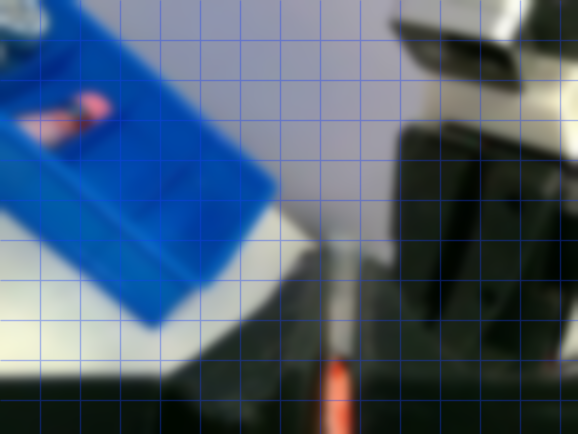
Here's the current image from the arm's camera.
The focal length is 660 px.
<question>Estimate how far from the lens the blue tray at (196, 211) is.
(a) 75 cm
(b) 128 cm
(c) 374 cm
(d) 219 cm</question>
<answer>a</answer>
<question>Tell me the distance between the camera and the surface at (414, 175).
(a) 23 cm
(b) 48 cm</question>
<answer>a</answer>
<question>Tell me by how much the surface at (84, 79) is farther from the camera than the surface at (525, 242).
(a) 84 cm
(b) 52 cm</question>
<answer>b</answer>
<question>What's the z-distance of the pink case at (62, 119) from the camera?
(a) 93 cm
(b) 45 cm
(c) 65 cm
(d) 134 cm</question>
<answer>c</answer>
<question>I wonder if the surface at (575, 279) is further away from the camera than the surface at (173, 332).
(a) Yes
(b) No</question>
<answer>b</answer>
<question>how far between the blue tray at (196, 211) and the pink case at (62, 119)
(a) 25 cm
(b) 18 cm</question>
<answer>b</answer>
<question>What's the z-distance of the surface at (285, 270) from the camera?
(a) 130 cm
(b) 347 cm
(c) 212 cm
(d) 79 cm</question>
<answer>d</answer>
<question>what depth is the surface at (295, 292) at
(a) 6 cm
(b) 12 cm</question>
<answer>b</answer>
